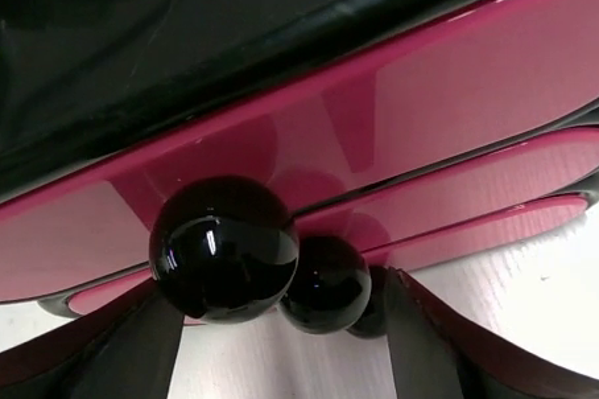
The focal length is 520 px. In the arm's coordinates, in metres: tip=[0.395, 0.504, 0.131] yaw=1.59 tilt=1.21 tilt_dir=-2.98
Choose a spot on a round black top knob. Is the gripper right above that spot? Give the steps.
Round black top knob: at (224, 247)
Where the gripper would land: (284, 280)
Offset right in the picture ≈ 0.010 m (measured parallel to the ground, though from here the point appears left of the landing spot)
Offset up in the picture ≈ -0.004 m
Picture right, in the arm's axes = (cos(yaw), sin(yaw)) = (cos(1.59), sin(1.59)) = (-0.019, 1.000)
Picture up, in the arm's axes = (-sin(yaw), cos(yaw)) = (-1.000, -0.019)
Move = offset right × picture right + offset up × picture up = 0.010 × (-0.019, 1.000) + (-0.004) × (-1.000, -0.019) = (0.004, 0.010) m
Goal = tip + move = (0.395, 0.504) + (0.004, 0.010) = (0.399, 0.514) m
Length of the move = √(0.004² + 0.010²) = 0.011 m
Lined up (within 0.02 m)? 0.011 < 0.02, so yes
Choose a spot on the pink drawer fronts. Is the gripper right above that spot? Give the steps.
Pink drawer fronts: at (412, 72)
Where the gripper would land: (284, 280)
Offset right in the picture ≈ 0.047 m
Offset up in the picture ≈ 0.020 m
Picture right, in the arm's axes = (cos(yaw), sin(yaw)) = (cos(1.59), sin(1.59)) = (-0.019, 1.000)
Picture up, in the arm's axes = (-sin(yaw), cos(yaw)) = (-1.000, -0.019)
Move = offset right × picture right + offset up × picture up = 0.047 × (-0.019, 1.000) + 0.020 × (-1.000, -0.019) = (-0.021, 0.047) m
Goal = tip + move = (0.395, 0.504) + (-0.021, 0.047) = (0.374, 0.551) m
Length of the move = √((-0.021)² + 0.047²) = 0.051 m
Lined up (within 0.02 m)? 0.051 ≥ 0.02, so no
